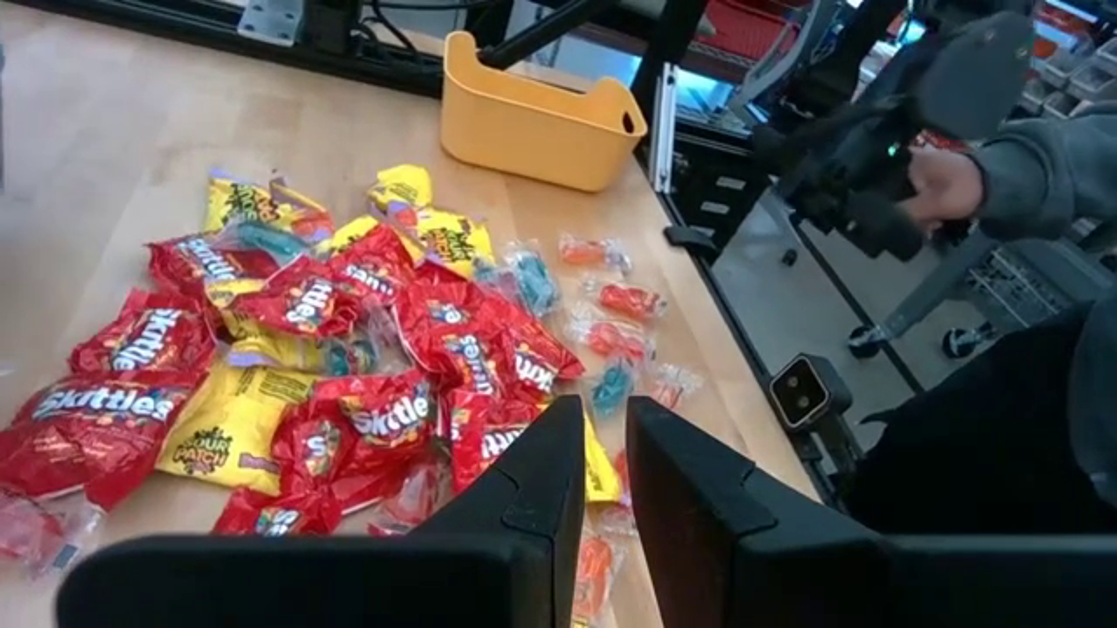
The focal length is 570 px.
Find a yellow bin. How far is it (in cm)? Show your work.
Location: (548, 133)
Edge pixels: (444, 90), (632, 150)
Size in pixels = sqrt((632 - 444)**2 + (150 - 90)**2) = 197 px
True size ~ 18.7 cm
Depth = focal length * true size / size in pixels = 570 * 18.7 / 197 = 54.1 cm
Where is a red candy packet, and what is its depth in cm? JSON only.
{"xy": [157, 339], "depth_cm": 29.6}
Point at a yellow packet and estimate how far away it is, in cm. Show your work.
Location: (219, 438)
Edge pixels: (216, 483), (253, 368)
Size in pixels = sqrt((253 - 216)**2 + (483 - 368)**2) = 121 px
True size ~ 6.4 cm
Depth = focal length * true size / size in pixels = 570 * 6.4 / 121 = 30.1 cm
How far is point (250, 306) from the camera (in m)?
0.321
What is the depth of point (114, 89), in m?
0.455
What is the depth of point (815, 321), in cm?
219.8
